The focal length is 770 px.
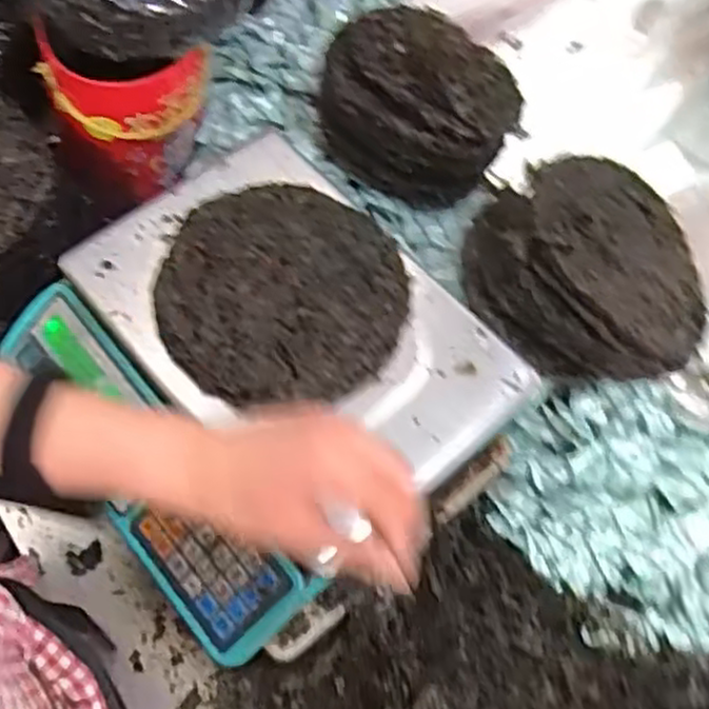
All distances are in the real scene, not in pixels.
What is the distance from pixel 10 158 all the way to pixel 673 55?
2.759 feet

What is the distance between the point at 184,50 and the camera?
2.173ft

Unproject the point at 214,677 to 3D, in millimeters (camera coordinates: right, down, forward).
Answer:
(-120, 264, 651)

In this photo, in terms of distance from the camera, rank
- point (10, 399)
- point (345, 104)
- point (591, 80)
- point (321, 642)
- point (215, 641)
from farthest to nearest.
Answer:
1. point (591, 80)
2. point (345, 104)
3. point (321, 642)
4. point (215, 641)
5. point (10, 399)

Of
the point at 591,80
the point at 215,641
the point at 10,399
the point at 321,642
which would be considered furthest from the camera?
the point at 591,80

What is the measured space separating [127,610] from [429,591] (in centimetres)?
25.4

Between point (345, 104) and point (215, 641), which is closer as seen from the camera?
point (215, 641)

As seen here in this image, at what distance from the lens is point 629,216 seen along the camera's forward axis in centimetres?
71.2

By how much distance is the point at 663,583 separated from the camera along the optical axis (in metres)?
0.713

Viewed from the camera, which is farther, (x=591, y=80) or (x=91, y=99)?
(x=591, y=80)

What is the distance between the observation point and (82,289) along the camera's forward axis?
59.6 cm

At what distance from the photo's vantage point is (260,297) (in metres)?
0.596

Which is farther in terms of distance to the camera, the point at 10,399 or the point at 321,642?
the point at 321,642

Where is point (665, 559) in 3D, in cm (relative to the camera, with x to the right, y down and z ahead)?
(26.0, 17.2, 71.8)

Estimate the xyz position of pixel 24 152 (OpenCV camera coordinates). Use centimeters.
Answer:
(-30.4, -18.7, 66.7)

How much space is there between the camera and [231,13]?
65.0cm

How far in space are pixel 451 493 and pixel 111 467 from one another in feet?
1.155

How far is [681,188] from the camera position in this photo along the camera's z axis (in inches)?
36.40

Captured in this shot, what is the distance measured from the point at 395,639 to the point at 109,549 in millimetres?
254

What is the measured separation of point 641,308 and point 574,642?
0.286 metres

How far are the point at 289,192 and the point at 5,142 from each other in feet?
0.894

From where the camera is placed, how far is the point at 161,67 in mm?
670

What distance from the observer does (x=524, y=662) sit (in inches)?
26.25
